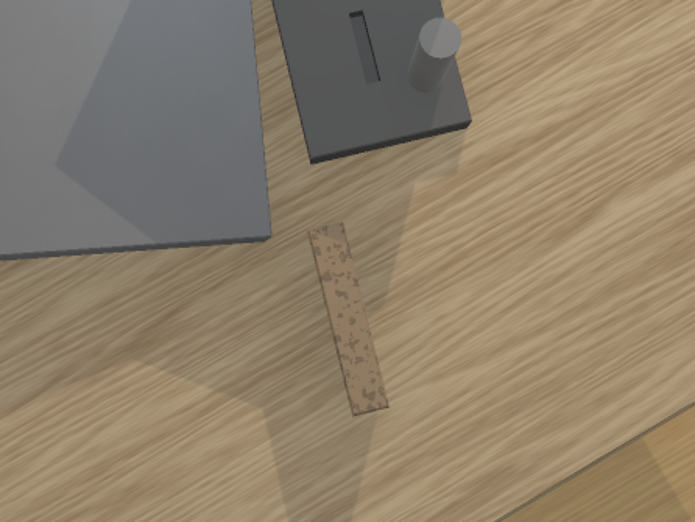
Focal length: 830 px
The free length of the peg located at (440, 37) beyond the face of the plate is 4.0cm.
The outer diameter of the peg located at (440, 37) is 1.3cm.
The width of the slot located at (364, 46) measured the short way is 0.5cm.
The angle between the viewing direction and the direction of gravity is 4 deg.
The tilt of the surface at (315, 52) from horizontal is 0 deg.
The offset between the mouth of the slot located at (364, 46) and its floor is 0.5cm.
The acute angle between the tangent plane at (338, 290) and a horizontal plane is 0 deg.
